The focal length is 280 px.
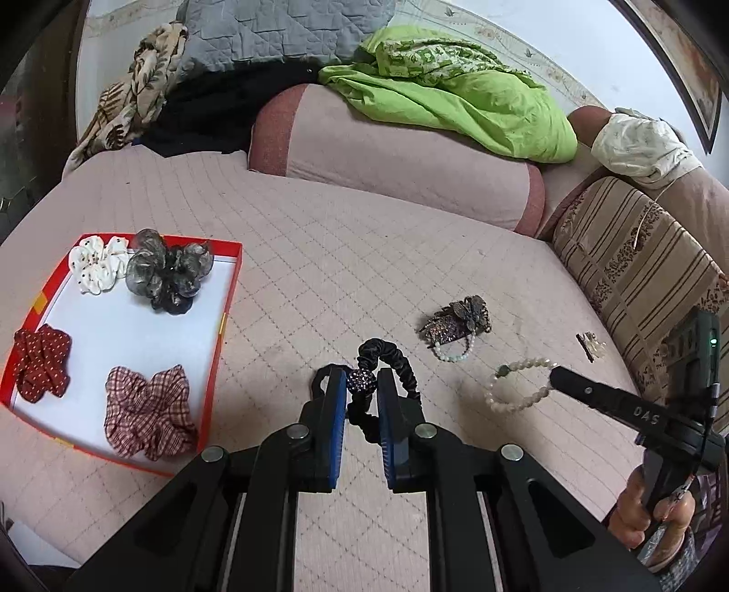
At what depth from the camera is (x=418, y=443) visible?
0.069m

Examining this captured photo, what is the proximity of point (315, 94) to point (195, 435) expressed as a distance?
672mm

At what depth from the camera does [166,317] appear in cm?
23.7

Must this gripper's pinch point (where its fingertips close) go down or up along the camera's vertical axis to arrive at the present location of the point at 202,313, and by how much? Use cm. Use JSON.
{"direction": "up", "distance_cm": 2.6}

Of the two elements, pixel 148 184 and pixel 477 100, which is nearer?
pixel 148 184

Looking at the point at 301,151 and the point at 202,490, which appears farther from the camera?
the point at 301,151

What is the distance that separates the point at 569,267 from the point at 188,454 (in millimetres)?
884

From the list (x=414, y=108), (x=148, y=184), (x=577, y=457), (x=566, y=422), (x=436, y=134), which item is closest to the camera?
(x=577, y=457)

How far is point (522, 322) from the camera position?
0.403 metres

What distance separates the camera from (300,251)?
0.375 metres

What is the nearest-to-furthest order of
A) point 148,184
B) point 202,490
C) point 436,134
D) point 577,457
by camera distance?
point 202,490 < point 577,457 < point 148,184 < point 436,134

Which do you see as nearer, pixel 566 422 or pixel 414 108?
pixel 566 422

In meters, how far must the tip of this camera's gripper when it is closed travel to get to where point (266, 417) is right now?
0.131

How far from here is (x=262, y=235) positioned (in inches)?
14.85

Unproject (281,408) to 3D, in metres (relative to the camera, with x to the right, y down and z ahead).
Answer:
(-0.070, 0.090, 0.224)

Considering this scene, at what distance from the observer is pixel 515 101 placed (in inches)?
18.73

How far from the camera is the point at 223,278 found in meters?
0.298

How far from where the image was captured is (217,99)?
0.464m

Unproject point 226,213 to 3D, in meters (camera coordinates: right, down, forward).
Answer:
(-0.218, -0.146, 0.393)

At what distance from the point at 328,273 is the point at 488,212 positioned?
51.7 centimetres

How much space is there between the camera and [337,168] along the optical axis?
56.5 centimetres

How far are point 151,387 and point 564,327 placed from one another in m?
0.608

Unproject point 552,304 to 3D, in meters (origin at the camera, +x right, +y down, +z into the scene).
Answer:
(0.385, -0.001, 0.472)

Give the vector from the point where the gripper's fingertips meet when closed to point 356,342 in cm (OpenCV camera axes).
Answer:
(-0.6, 0.5, 16.8)

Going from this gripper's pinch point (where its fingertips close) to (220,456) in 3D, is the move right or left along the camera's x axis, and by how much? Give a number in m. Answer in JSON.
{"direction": "left", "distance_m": 0.040}

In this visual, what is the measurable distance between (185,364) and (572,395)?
32.8cm

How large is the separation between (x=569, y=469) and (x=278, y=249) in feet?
1.599
